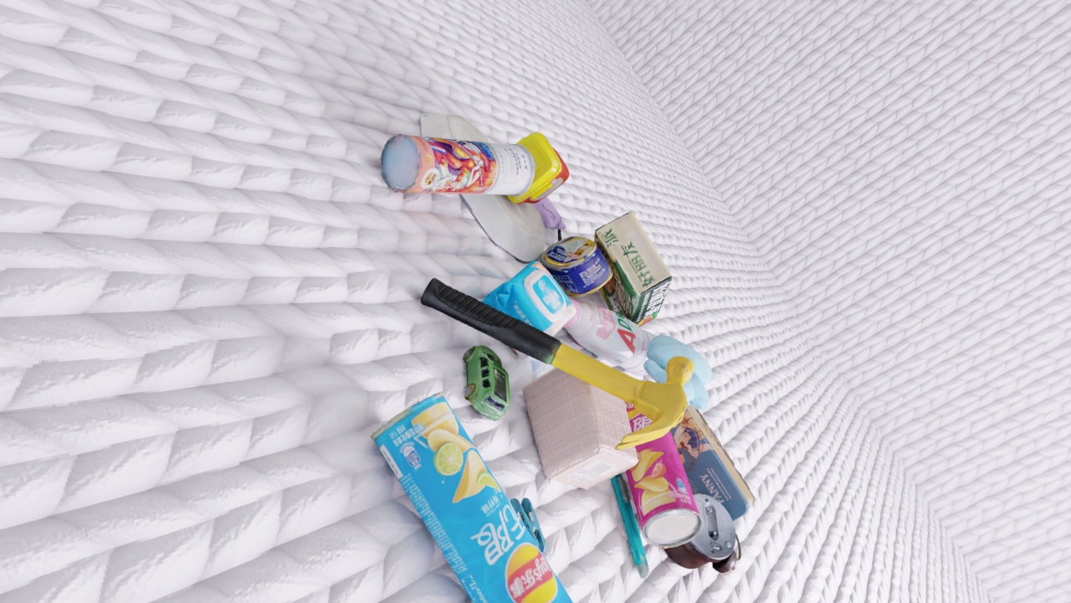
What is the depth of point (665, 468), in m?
0.899
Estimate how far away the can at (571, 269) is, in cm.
107.8
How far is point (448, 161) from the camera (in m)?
0.935
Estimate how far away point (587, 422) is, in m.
0.801
